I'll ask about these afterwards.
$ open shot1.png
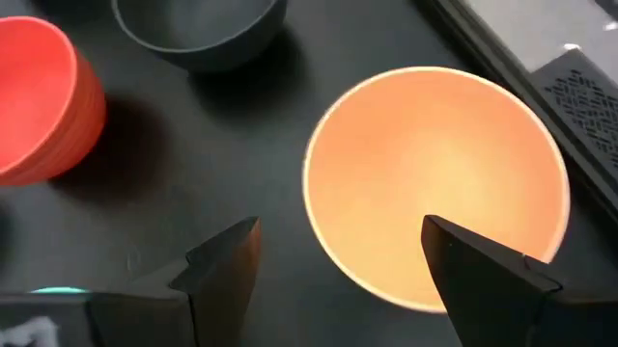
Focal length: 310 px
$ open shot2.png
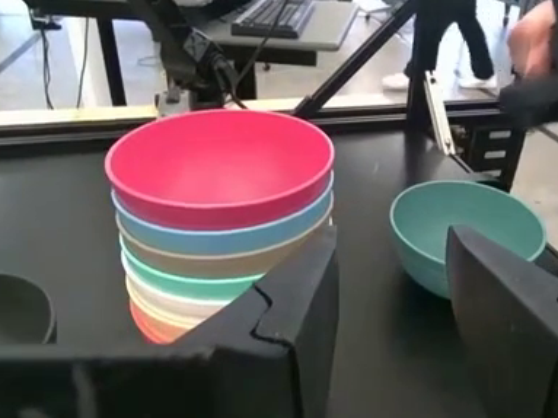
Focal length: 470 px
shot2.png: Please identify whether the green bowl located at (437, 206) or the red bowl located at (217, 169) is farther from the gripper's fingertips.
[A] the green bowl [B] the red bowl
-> A
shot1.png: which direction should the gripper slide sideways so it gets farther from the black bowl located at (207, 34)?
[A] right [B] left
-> A
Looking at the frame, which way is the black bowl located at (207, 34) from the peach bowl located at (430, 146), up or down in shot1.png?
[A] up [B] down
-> A
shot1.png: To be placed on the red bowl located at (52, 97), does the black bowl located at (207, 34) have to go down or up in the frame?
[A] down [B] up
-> A
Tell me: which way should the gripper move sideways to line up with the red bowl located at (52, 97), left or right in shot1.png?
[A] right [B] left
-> B
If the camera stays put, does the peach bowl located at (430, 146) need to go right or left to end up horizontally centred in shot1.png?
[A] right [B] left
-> B
